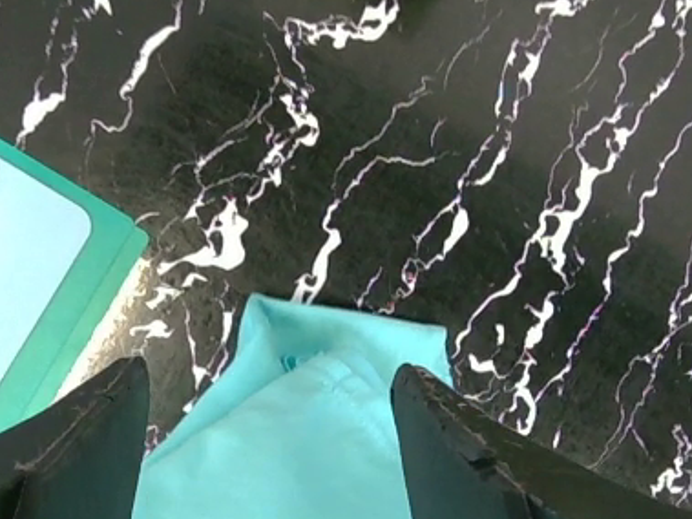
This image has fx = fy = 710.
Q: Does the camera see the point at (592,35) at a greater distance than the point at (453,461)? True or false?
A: True.
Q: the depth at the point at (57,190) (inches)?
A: 15.0 in.
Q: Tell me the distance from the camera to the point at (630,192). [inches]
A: 16.7 in.
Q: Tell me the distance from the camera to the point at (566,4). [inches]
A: 16.6 in.
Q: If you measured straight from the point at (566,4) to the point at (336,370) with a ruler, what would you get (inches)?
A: 9.6 in.
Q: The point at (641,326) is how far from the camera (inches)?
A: 16.6 in.
